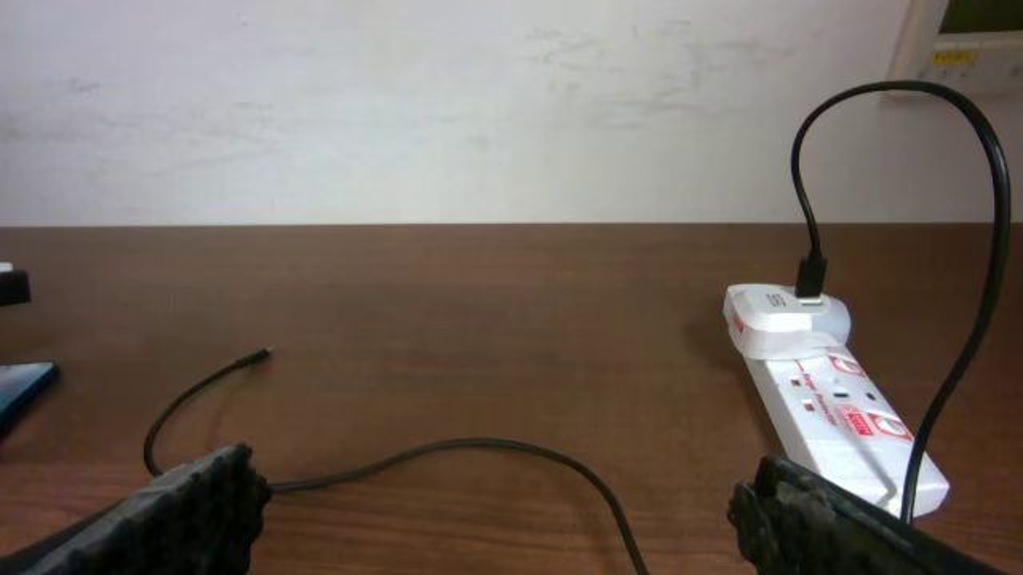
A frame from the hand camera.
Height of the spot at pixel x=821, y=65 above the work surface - 0.171m
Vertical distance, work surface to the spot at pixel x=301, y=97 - 0.155m
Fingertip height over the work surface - 0.169m
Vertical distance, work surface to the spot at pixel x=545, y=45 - 0.197m
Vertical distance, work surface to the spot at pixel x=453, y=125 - 0.119m
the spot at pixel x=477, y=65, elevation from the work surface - 0.180m
